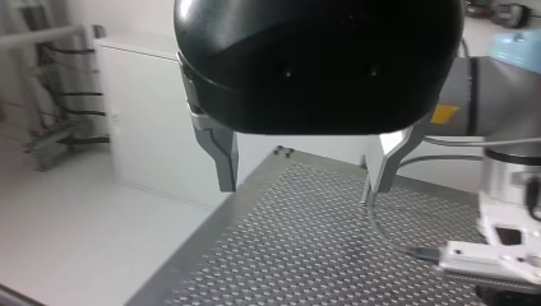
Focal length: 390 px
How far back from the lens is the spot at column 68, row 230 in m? Roughly 1.68 m.
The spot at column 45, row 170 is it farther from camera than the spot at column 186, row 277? Yes.
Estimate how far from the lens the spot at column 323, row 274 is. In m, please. Roughly 0.60 m.
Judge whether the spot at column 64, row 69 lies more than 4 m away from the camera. No.
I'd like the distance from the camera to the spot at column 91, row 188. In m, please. Roughly 1.96 m.
